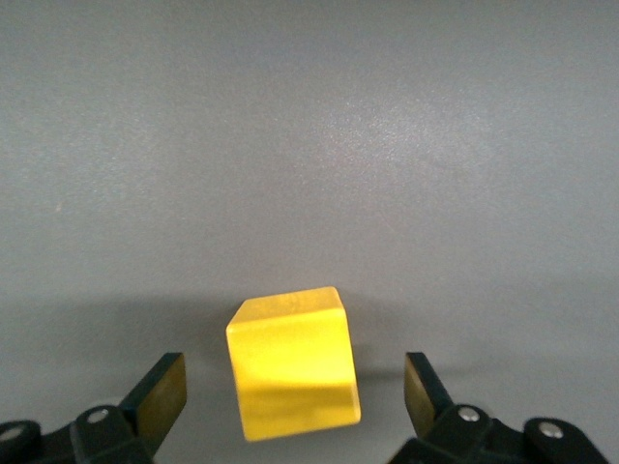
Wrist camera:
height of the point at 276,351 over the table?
0.056m
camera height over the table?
0.200m
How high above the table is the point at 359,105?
0.000m
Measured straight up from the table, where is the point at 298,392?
0.055m
